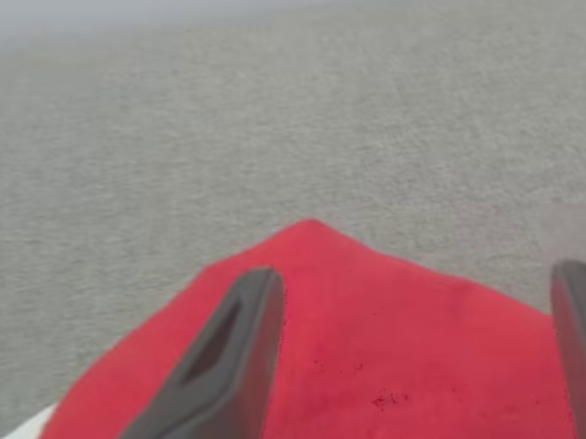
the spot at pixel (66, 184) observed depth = 29.9 cm
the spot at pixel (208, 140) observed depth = 30.6 cm
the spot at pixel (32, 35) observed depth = 56.7 cm
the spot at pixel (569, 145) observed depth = 27.3 cm
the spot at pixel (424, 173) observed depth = 27.3 cm
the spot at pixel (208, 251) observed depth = 26.3 cm
